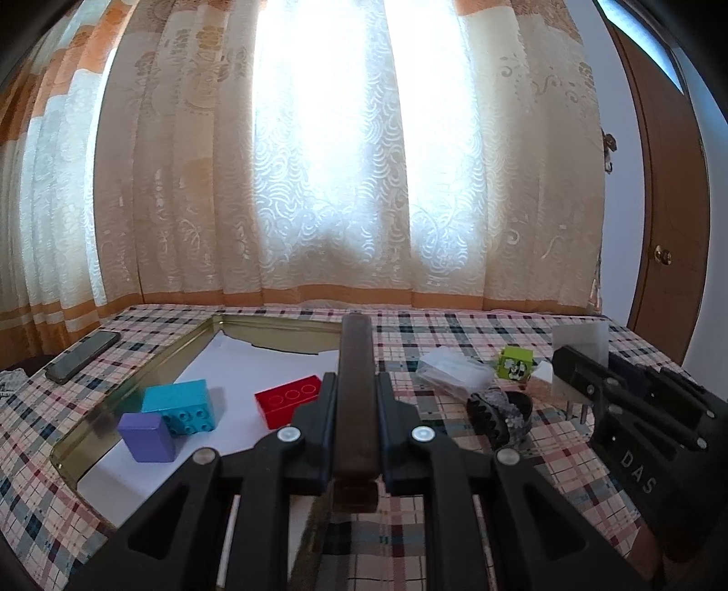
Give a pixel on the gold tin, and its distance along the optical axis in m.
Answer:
(273,324), 0.342 m

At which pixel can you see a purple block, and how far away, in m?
(147, 438), 0.148 m

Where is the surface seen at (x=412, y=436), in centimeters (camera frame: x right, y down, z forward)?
(1.7, 3.8, 7.7)

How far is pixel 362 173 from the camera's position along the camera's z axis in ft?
1.382

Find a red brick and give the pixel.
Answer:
(289, 400)

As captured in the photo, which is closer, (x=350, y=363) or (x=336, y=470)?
(x=336, y=470)

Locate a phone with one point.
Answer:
[82, 356]

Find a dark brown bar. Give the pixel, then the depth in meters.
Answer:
[357,387], 0.106 meters

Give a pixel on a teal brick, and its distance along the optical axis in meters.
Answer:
[182,407], 0.187 meters

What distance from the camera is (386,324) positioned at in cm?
44.9

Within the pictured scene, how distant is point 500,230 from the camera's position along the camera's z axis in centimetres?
45.5

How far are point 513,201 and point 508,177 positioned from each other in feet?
0.151

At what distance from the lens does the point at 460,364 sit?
28.9cm

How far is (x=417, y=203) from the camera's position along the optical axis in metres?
0.442

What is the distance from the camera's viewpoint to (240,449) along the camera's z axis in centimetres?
19.1

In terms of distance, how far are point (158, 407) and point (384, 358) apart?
265mm

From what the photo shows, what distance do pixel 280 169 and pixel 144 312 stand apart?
0.408 meters

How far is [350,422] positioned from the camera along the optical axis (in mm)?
92

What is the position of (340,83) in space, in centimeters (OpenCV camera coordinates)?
(-2.6, -38.6, 35.4)

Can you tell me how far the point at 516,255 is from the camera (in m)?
0.469

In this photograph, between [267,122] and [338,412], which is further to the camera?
[267,122]

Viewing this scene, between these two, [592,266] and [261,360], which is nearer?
[261,360]

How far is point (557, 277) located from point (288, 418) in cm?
57.4
